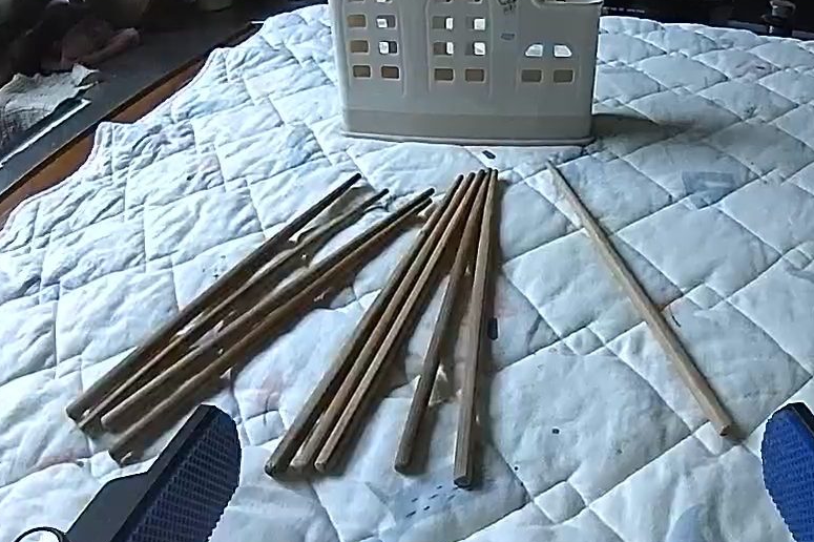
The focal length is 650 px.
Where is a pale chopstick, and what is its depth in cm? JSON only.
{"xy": [638, 299], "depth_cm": 31.8}
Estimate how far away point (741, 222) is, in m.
0.38
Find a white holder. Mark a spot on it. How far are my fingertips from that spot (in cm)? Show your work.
Where the fingertips would meet: at (499, 408), depth ~ 12.9 cm
White holder: at (464, 38), depth ~ 42.4 cm
Forward = object depth - fingertip depth = 42.4 - 12.9 = 29.5 cm
Right of the fingertips ~ -2.1 cm
Down from the fingertips ~ -16.6 cm
Distance = sqrt(forward**2 + right**2 + down**2) = sqrt(29.5**2 + (-2.1)**2 + (-16.6)**2) = 33.9 cm
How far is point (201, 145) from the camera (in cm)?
48.3
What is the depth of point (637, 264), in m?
0.35
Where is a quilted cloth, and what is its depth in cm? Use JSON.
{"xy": [811, 270], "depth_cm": 34.2}
